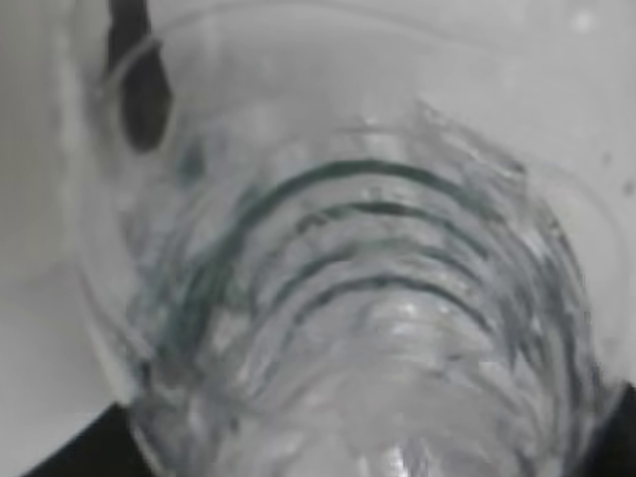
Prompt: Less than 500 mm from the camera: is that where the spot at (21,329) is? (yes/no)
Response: Yes

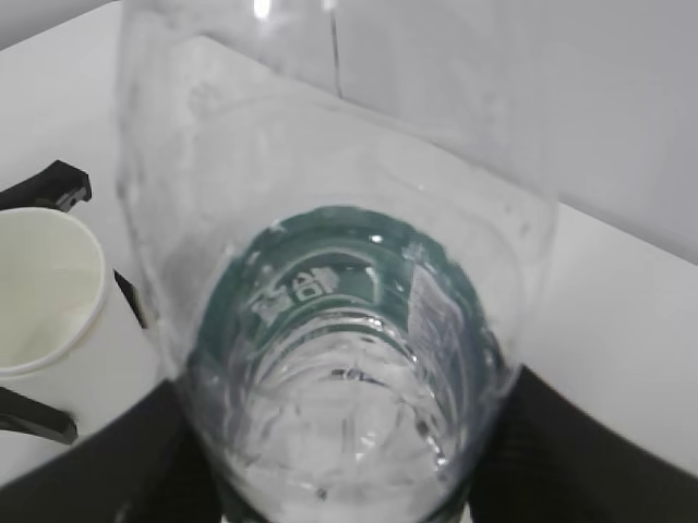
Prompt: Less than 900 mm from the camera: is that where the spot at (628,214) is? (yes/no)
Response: Yes

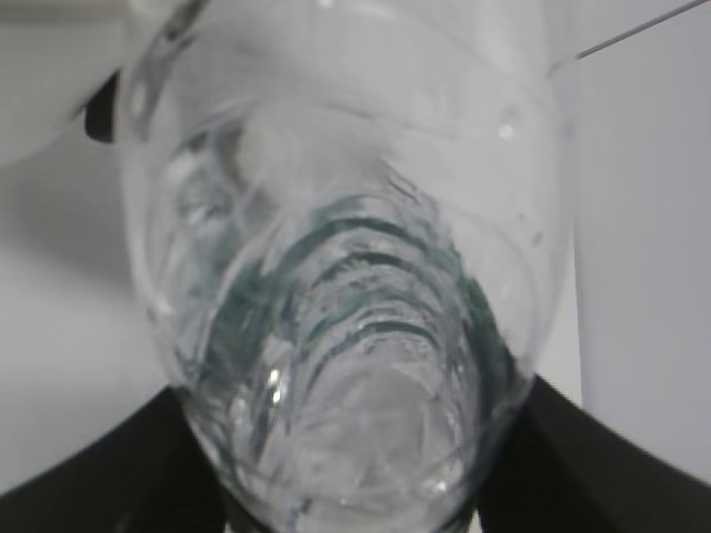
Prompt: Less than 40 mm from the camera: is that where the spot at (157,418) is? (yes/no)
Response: No

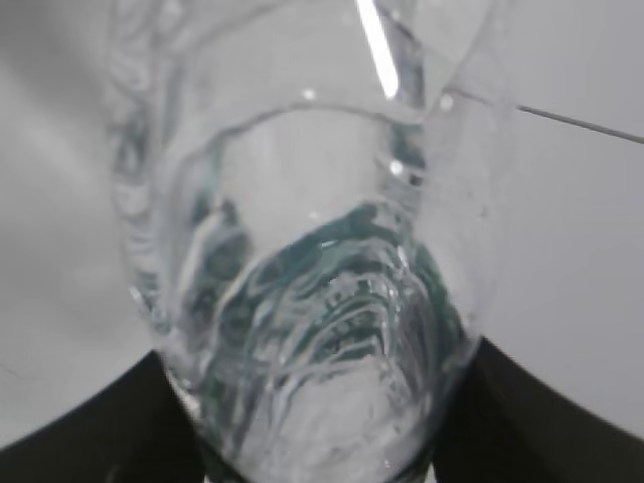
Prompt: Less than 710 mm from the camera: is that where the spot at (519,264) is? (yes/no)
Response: Yes

